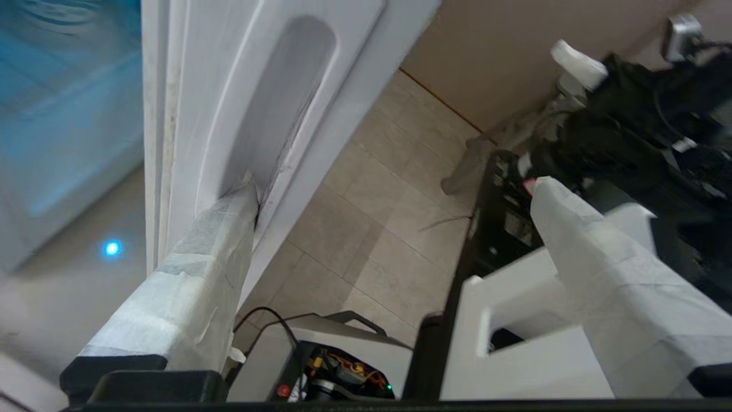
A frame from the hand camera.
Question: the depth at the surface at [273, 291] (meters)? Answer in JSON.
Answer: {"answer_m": 1.23}

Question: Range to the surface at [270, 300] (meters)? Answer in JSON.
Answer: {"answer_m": 1.22}

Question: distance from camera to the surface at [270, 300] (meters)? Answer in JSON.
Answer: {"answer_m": 1.22}

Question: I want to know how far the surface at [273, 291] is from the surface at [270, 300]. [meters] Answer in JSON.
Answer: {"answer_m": 0.03}

